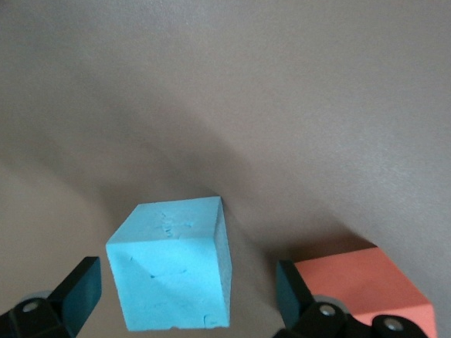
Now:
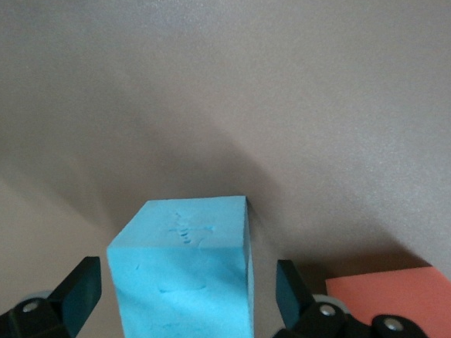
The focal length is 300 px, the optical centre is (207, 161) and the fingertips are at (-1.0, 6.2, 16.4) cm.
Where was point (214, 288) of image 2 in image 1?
[193, 271]
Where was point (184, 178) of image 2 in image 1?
[168, 184]
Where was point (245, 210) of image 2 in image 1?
[219, 208]
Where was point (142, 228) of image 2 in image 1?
[134, 227]
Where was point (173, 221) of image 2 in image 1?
[159, 219]
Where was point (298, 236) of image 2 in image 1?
[266, 228]
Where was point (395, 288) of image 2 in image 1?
[345, 267]
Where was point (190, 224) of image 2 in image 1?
[173, 222]
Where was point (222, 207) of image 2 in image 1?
[200, 207]
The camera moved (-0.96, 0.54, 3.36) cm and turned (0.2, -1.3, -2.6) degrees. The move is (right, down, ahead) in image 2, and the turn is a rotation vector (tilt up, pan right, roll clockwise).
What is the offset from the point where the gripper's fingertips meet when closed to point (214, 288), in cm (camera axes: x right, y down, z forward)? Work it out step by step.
Match in image 1: (193, 271)
Lens distortion: small
Corrected for the turn = (193, 271) rotated by (-0.2, 1.3, 2.6) degrees = (195, 271)
Disparity in x = 195 − 214 = -19 px
Pixels from centre = 195 − 207 = -12 px
Depth = (focal length × move right − pixels from centre × move ahead) / disparity = (300 × (-0.96) − (-12) × 3.36) / (-19) = (-288 − (-40.32)) / (-19) = -247.68 / (-19) = 13.0 cm
Right of the camera = (x − centre x) × depth / focal length = (214 − 207) × 13.0 / 300 = 0.3 cm
Down from the camera = (y − centre y) × depth / focal length = (288 − 161) × 13.0 / 300 = 5.5 cm
Offset = (right, down, depth) − fingertips = (0.3, 5.5, 13.0) − (-1.0, 6.2, 16.4) = (1.3, -0.7, -3.4) cm
Between the fingers? maybe
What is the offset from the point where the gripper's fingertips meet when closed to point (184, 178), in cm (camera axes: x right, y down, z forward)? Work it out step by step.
Match in image 1: (168, 184)
Lens distortion: small
Corrected for the turn = (168, 184) rotated by (-0.2, 1.3, 2.6) degrees = (174, 183)
Disparity in x = 174 − 184 = -10 px
Pixels from centre = 174 − 207 = -33 px
Depth = (focal length × move right − pixels from centre × move ahead) / disparity = (300 × (-0.96) − (-33) × 3.36) / (-10) = (-288 − (-110.88)) / (-10) = -177.12 / (-10) = 17.7 cm
Right of the camera = (x − centre x) × depth / focal length = (184 − 207) × 17.7 / 300 = -1.4 cm
Down from the camera = (y − centre y) × depth / focal length = (178 − 161) × 17.7 / 300 = 1.0 cm
Offset = (right, down, depth) − fingertips = (-1.4, 1.0, 17.7) − (-1.0, 6.2, 16.4) = (-0.4, -5.2, 1.3) cm
Between the fingers? no
